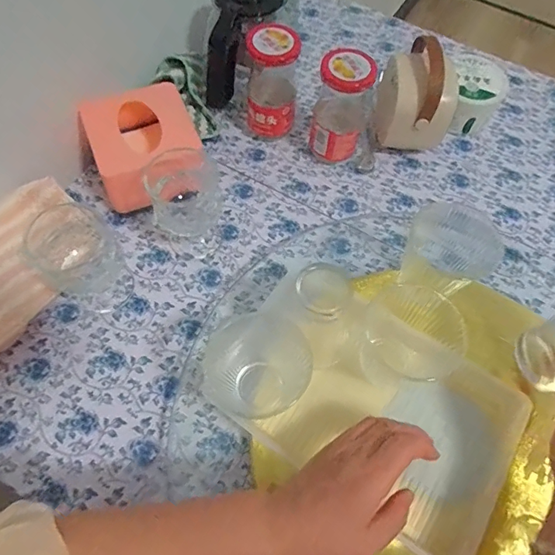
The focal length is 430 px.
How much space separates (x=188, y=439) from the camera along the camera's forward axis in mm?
393

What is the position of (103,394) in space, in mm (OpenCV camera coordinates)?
(-166, 111, 409)

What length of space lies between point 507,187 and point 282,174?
0.286 m

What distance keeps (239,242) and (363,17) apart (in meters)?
0.462

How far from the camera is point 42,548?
254 millimetres

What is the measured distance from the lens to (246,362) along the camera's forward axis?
38.4cm

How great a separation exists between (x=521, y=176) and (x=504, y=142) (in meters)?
0.058

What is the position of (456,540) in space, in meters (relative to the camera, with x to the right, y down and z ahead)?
(0.137, 0.201, 0.328)

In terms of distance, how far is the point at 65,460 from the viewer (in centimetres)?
38.3

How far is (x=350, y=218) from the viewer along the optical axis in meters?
0.508

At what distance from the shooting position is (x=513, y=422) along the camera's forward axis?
1.192 ft

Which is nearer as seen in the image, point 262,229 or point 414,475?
point 414,475

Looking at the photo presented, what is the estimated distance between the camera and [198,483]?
376 millimetres

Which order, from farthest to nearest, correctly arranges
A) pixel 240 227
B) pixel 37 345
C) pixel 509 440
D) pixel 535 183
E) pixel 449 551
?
pixel 535 183, pixel 240 227, pixel 37 345, pixel 509 440, pixel 449 551

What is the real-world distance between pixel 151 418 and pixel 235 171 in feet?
0.989

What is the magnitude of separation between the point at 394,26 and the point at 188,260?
1.706ft

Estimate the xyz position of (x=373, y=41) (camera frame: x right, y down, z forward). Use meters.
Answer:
(0.149, -0.367, 0.668)

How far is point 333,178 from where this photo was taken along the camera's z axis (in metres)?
0.537

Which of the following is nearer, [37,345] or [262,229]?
[37,345]

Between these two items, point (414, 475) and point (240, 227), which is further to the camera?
point (240, 227)

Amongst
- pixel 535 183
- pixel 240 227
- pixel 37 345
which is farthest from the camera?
pixel 535 183

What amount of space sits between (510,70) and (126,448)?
714mm

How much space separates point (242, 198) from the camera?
0.515 m
